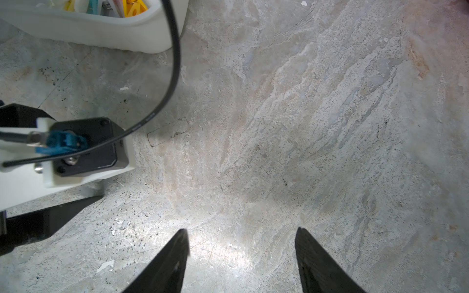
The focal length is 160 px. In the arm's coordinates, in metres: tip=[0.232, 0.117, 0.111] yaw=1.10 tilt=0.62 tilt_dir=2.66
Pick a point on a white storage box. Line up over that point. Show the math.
White storage box: at (139, 33)
Spot straight below the gripper: (238, 203)
Gap right in the picture ≈ -0.109 m
Gap up in the picture ≈ 0.172 m
Picture right, in the arm's axes = (cos(yaw), sin(yaw)) = (cos(1.10), sin(1.10)) = (0.454, 0.891)
Picture up, in the arm's axes = (-sin(yaw), cos(yaw)) = (-0.891, 0.454)
Move = gap right × picture right + gap up × picture up = -0.109 × (0.454, 0.891) + 0.172 × (-0.891, 0.454) = (-0.203, -0.019) m
Target = tip + move = (0.232, 0.117) + (-0.203, -0.019) = (0.029, 0.098) m
Length of the move = √((-0.203)² + (-0.019)²) = 0.204 m
Lined up to begin with (within 0.02 m)? 0.204 ≥ 0.02, so no
